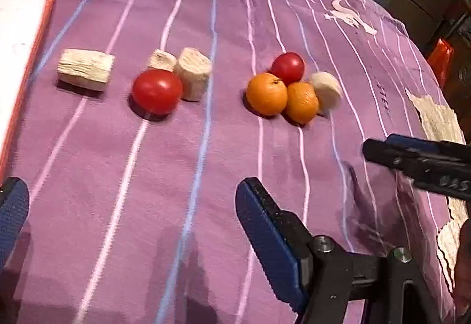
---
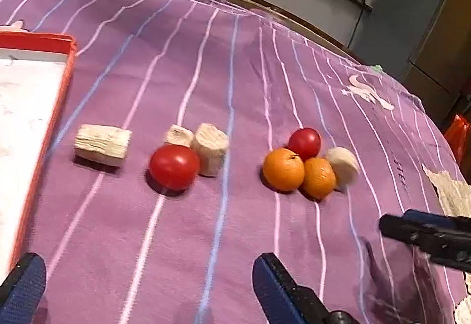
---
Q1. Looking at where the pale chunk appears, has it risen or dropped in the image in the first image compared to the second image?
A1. risen

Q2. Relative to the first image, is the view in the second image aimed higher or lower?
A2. higher

